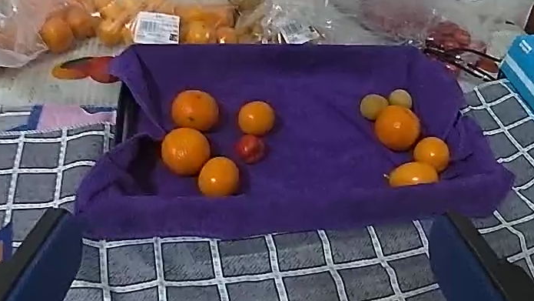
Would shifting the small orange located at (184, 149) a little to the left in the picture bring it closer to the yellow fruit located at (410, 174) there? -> No
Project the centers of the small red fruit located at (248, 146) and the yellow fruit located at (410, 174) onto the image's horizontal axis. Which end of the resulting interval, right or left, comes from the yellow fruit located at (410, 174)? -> Right
